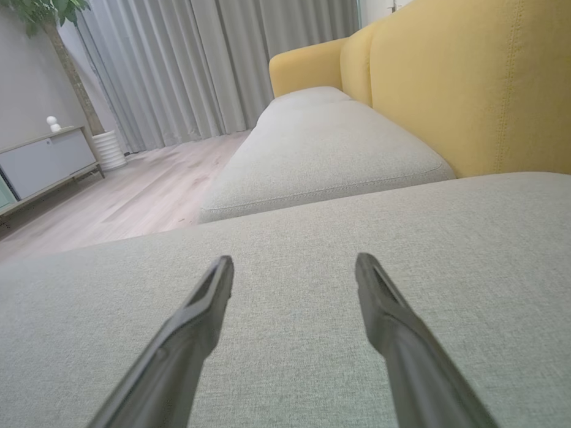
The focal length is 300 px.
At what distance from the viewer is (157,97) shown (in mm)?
3638

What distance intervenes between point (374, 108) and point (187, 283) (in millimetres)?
1379

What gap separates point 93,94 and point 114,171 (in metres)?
0.990

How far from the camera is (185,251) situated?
1.233 feet

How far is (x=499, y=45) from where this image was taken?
0.481m

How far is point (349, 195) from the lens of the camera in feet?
1.993

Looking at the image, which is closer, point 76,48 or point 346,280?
point 346,280

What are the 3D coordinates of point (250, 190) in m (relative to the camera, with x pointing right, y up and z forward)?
(-0.073, 0.050, 0.651)

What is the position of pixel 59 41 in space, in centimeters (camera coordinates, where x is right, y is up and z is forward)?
(-204.6, 156.4, 280.7)

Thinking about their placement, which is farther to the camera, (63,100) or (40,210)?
(63,100)

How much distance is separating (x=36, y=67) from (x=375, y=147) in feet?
10.986

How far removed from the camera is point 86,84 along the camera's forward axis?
3323 millimetres

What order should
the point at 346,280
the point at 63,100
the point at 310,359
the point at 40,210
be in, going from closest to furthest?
1. the point at 310,359
2. the point at 346,280
3. the point at 40,210
4. the point at 63,100

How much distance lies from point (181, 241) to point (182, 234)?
2.9 centimetres

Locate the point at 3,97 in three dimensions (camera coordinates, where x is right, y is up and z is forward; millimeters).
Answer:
(-2202, 916, 2377)

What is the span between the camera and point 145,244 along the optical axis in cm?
43.6

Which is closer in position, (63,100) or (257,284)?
(257,284)

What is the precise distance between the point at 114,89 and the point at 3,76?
1.264 meters

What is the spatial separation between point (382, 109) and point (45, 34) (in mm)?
3321

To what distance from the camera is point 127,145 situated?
388.1cm

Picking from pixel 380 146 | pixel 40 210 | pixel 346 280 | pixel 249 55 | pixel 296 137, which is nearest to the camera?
pixel 346 280

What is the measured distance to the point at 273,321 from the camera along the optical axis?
0.235m

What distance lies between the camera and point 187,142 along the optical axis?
12.552 ft
